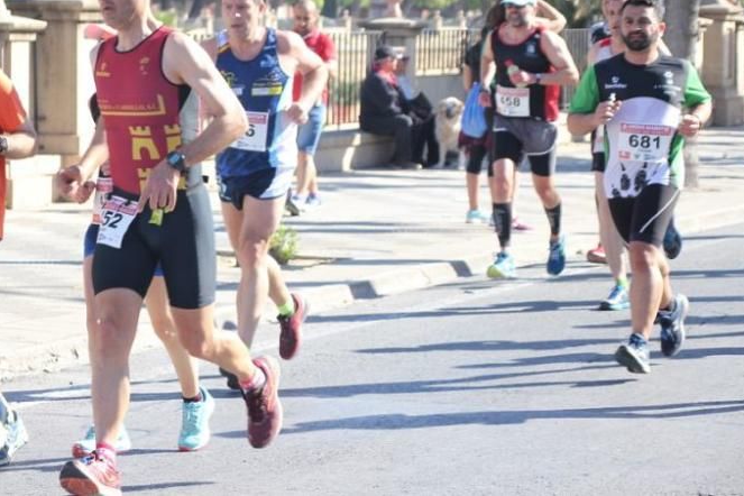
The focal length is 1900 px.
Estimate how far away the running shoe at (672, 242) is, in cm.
1264.8
